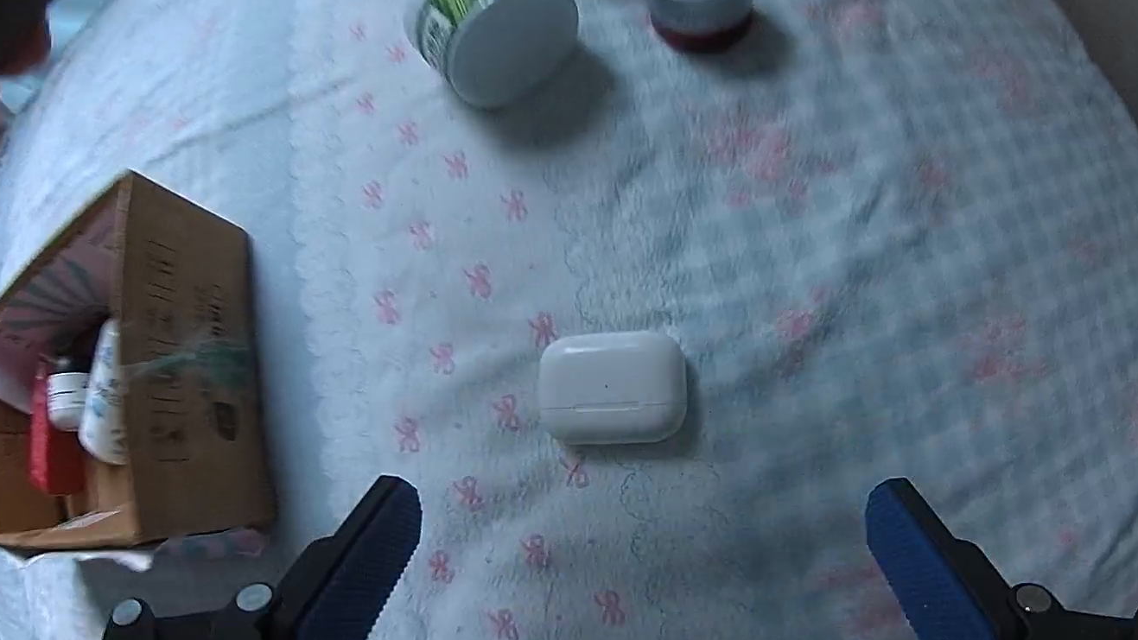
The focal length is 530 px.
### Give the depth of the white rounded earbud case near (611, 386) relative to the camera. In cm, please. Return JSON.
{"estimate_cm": 19.6}

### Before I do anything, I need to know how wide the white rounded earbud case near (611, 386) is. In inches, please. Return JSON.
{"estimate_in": 2.3}

